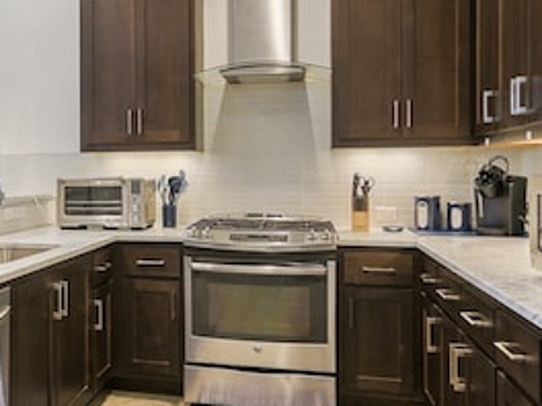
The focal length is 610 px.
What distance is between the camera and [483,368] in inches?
91.2

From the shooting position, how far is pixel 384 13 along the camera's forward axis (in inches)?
143

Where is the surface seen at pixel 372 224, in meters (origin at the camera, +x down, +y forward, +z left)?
(0.12, 4.01, -0.58)

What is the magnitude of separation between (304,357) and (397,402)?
0.53m

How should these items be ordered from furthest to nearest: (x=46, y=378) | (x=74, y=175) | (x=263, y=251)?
1. (x=74, y=175)
2. (x=263, y=251)
3. (x=46, y=378)

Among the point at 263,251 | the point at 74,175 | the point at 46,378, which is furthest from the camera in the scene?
the point at 74,175

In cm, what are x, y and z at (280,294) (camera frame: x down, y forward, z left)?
(47, 328, -2)

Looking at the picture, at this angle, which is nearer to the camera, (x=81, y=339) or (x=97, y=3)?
(x=81, y=339)

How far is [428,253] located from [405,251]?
0.91 feet

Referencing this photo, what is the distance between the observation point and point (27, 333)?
7.30ft

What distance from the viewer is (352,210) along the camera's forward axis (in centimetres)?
388

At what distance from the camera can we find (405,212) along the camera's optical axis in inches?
159

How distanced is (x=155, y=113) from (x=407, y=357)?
1.92m

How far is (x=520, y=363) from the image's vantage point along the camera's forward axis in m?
1.96

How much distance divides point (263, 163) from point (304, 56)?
728 mm

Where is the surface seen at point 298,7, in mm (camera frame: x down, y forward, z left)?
(-1263, 4007, -155)

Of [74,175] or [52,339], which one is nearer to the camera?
[52,339]

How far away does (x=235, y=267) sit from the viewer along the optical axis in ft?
10.7

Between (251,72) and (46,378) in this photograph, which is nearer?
(46,378)

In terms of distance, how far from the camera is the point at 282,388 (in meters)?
3.32

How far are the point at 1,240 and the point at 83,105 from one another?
3.68 feet

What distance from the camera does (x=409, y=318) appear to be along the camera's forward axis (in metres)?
3.39

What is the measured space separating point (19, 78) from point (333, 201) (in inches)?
92.4
